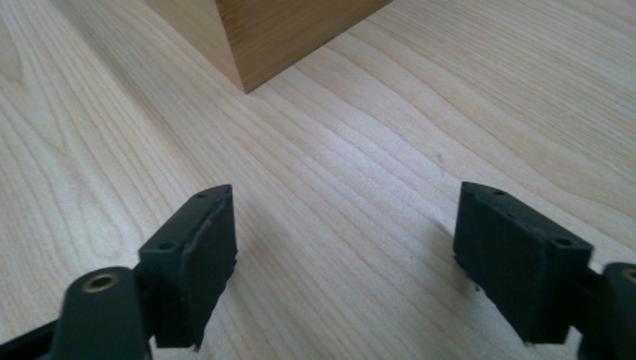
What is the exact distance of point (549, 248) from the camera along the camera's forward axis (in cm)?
6.0

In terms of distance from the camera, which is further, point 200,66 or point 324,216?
point 200,66

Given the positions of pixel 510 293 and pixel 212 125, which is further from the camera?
pixel 212 125

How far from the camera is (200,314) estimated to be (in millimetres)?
66

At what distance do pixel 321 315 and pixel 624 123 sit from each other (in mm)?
134

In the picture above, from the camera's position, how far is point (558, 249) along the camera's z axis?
59 mm

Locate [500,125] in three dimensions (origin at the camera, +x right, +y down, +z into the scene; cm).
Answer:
(7.1, -2.1, 12.5)

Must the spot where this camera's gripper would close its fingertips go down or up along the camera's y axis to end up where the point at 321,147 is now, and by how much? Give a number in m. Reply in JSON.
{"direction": "up", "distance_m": 0.019}

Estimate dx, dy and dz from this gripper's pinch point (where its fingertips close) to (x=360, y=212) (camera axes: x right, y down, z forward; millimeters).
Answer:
(6, 4, -2)

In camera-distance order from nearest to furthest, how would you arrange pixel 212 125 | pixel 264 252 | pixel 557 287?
pixel 557 287 < pixel 264 252 < pixel 212 125

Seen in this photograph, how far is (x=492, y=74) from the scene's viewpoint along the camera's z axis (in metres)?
0.137

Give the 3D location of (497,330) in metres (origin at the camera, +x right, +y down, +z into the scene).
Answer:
(0.051, 0.043, 0.092)

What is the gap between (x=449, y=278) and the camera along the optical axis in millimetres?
100

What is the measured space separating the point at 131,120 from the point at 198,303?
99mm

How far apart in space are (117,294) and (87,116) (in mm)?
112

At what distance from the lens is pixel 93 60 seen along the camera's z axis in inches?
5.95

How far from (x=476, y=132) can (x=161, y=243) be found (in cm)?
11.4

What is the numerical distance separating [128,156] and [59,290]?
5.0cm

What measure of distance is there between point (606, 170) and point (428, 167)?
6.2 cm

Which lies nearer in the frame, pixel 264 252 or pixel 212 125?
pixel 264 252

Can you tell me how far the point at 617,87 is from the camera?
13.1 centimetres

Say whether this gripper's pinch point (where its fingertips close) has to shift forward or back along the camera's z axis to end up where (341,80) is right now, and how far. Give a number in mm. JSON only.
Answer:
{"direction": "forward", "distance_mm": 27}

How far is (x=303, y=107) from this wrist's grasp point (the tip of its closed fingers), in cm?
4.4

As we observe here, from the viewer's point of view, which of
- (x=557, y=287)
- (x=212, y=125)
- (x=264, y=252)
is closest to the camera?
(x=557, y=287)

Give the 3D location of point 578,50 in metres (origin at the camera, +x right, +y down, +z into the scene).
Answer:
(0.114, -0.057, 0.142)

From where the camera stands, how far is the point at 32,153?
12.8cm

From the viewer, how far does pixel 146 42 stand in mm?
156
